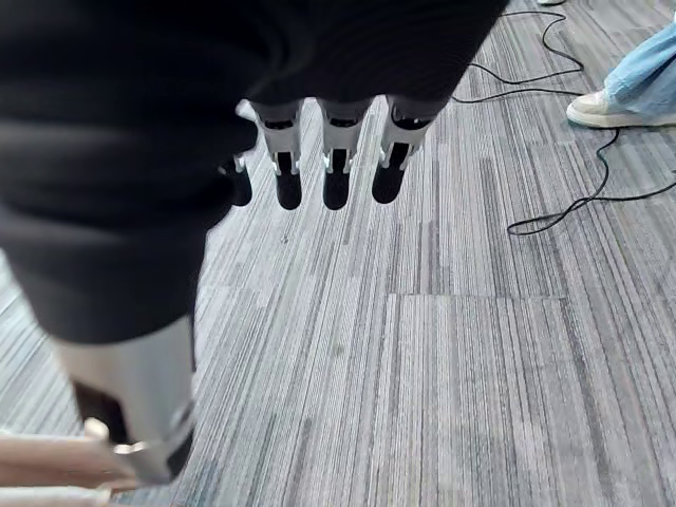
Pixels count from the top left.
is point (95, 346) further away than 3.2 centimeters from cam
True or false?
=> true
Estimate how far point (155, 288) lies from point (175, 359) in the physical scene. Give it in cm. Roughly is fine. Just the number.
=> 2
Can you tell if point (543, 172) is more than 40 centimeters away from the camera? True or false?
=> true
what's the real distance point (95, 346) to point (609, 187)
Give it in cm. Roughly is fine. Just the number.
=> 98
what depth is point (543, 213) at
Give it in cm. Roughly is fine. Just the number.
=> 73
Quick one: depth of point (609, 187), in cm? Roughly is fine. Just the number.
=> 74
Give the depth of point (175, 359) relative to the camera. Give it in cm. Roughly is fine. Just the number.
=> 8
Please tell me the depth of point (222, 157) as seen from the camera. Give it in cm. Roughly is fine. Just the number.
=> 6
